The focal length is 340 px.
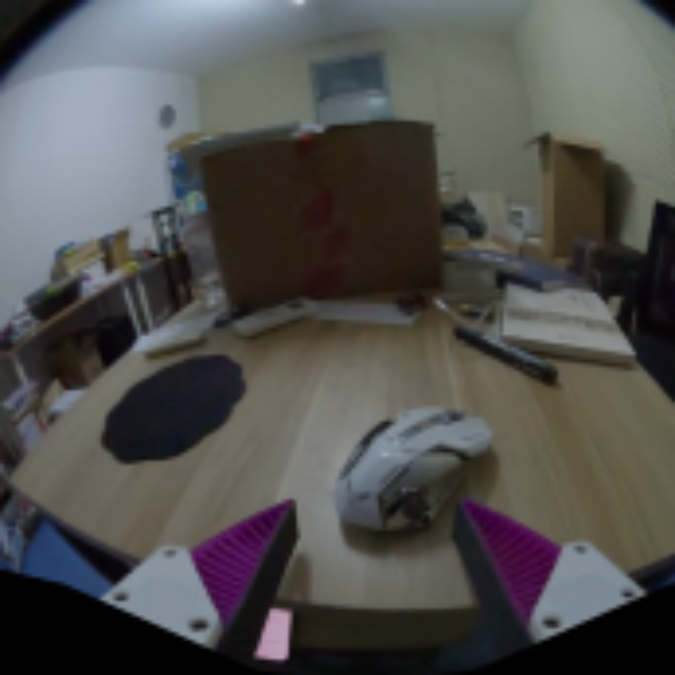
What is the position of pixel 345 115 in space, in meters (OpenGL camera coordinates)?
(0.027, 2.547, -3.270)

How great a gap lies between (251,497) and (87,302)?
266.3 centimetres

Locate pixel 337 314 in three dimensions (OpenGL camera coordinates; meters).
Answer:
(0.000, 0.038, -0.545)

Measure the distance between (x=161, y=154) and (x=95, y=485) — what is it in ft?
12.877

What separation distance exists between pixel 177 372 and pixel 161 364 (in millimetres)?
72

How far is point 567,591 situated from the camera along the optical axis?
2.19 inches

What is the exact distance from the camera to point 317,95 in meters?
3.218

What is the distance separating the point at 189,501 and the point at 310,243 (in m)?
0.469

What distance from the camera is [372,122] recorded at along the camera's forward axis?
1.618ft

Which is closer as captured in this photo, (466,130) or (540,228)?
(540,228)

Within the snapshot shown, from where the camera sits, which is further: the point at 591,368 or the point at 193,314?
the point at 193,314

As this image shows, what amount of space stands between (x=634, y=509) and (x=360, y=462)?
0.642 ft

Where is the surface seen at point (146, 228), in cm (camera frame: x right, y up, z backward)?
(-192.8, 113.8, -290.3)

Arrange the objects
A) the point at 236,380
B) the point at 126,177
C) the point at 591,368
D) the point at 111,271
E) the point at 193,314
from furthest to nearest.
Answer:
the point at 126,177
the point at 111,271
the point at 193,314
the point at 236,380
the point at 591,368

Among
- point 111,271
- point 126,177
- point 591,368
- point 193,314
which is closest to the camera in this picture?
point 591,368

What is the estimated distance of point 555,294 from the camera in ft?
1.554

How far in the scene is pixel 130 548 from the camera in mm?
182

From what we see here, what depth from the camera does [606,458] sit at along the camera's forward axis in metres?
0.187

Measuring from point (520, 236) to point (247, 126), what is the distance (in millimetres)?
3353

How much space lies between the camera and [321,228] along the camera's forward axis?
575mm

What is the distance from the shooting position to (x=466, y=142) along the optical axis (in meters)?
3.072

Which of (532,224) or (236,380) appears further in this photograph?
(532,224)

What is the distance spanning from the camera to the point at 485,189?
322.5 centimetres
